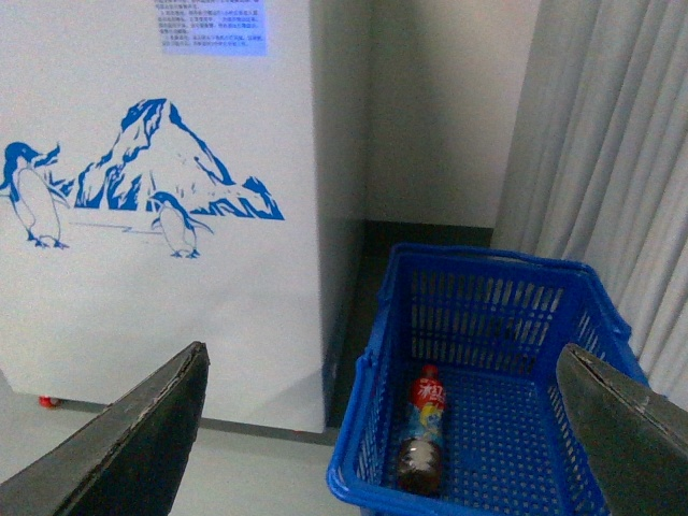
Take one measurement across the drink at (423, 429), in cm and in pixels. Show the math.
Actual size ≈ 5.2 cm
Endpoints: (406, 428), (440, 430)
Size in pixels = √((440 − 406)² + (430 − 428)²) = 34 px
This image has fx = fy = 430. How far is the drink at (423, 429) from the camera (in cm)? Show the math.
Depth = focal length × actual size / size in pixels = 430 × 5.2 / 34 = 65.8 cm
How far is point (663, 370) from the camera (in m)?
0.515
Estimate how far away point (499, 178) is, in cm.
100.9
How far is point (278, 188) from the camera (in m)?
0.454
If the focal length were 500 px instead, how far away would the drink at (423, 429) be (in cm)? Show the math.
Depth = focal length × actual size / size in pixels = 500 × 5.2 / 34 = 76.5 cm
